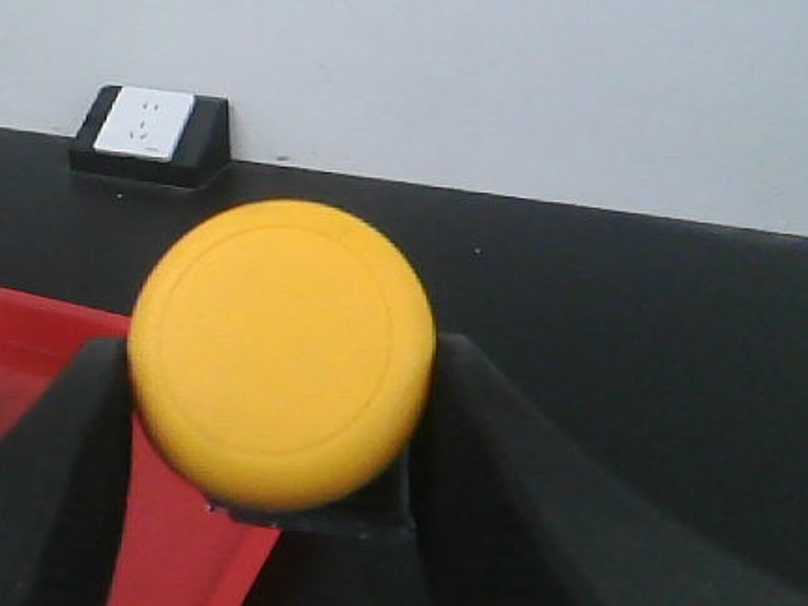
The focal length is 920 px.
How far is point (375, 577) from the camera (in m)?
0.459
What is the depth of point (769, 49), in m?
0.776
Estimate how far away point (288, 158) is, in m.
0.970
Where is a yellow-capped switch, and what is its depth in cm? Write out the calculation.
Pixel: (283, 317)
Opposite edges: (281, 201), (281, 511)
Size in pixels = 511 - 201 = 310 px
Real size ≈ 3.9 cm
Depth = focal length * real size / size in pixels = 920 * 3.9 / 310 = 11.6 cm
